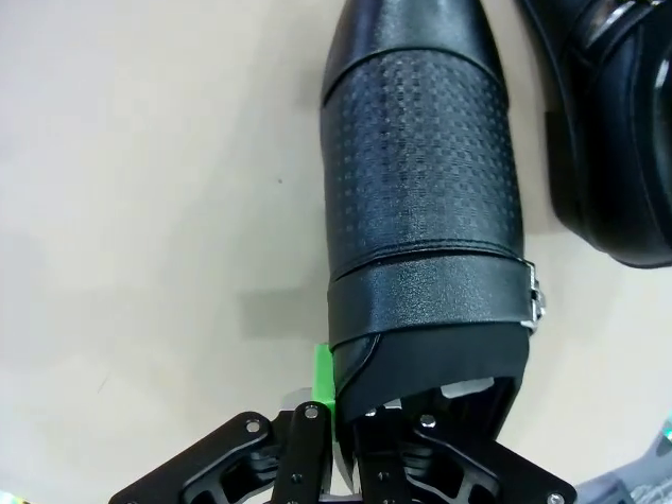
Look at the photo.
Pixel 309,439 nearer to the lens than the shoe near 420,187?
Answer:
yes
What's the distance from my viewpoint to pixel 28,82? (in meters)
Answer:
0.149 m
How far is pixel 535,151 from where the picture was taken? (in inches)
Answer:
7.3 in
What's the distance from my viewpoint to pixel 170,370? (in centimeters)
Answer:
20.9 cm
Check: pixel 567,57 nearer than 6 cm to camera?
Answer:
no
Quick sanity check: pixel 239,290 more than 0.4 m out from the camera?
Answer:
no
